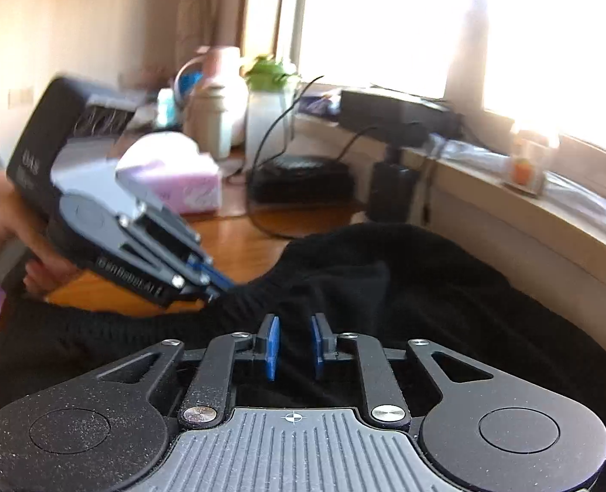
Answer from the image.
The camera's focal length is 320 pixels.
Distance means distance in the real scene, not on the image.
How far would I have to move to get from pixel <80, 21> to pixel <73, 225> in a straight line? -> About 149.7 centimetres
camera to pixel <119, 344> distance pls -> About 13.8 centimetres
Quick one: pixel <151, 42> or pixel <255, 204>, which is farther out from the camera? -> Pixel <151, 42>
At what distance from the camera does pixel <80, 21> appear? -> About 86.8 centimetres
